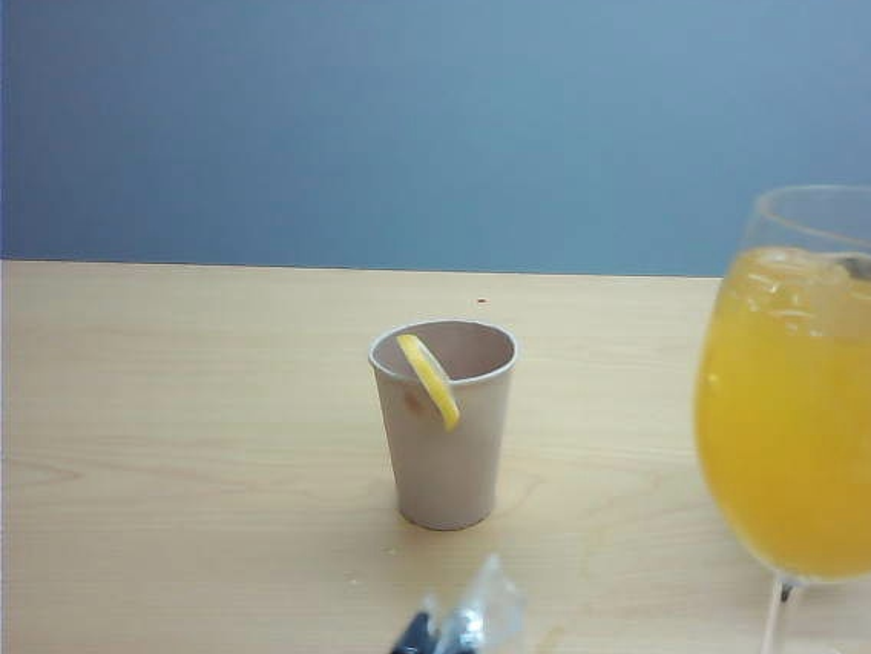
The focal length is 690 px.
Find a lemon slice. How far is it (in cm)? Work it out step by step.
Pixel: (431, 376)
Opposite edges: (408, 335), (458, 424)
Size in the image = sqrt((458 - 408)**2 + (424 - 335)**2) = 102 px
Physical size ~ 4.4 cm
Depth = focal length * physical size / size in the image = 690 * 4.4 / 102 = 29.8 cm
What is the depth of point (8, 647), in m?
0.291
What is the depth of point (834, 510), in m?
0.167
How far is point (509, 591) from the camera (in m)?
0.326
